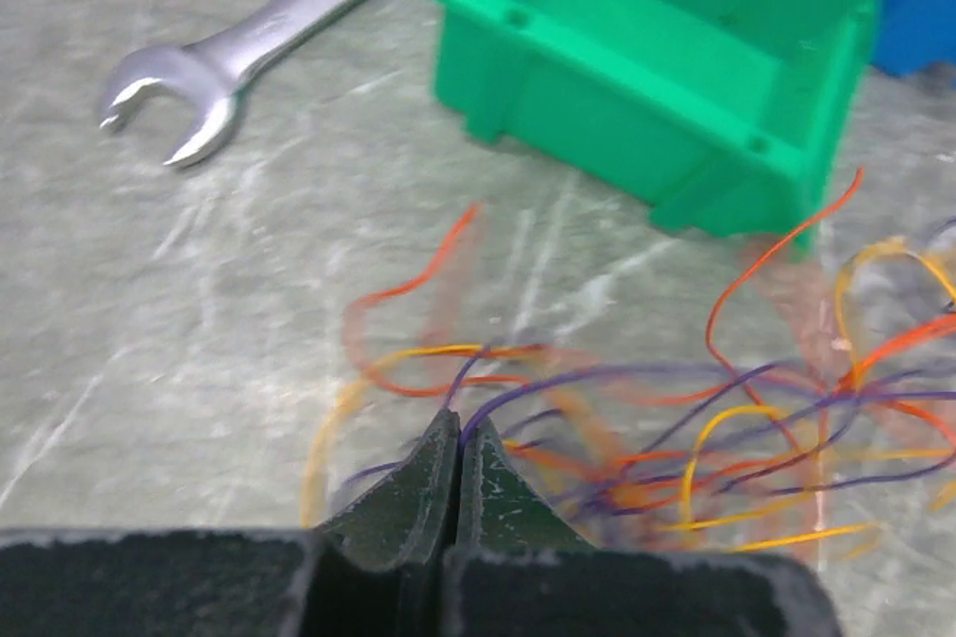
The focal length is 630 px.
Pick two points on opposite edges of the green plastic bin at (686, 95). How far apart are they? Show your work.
Physical span ≈ 15.9 cm
Edges: (466, 118), (845, 118)
Apparent span = 845 - 466 = 379 px
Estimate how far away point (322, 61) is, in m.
0.265
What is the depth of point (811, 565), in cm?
27.1
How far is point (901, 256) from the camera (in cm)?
30.4
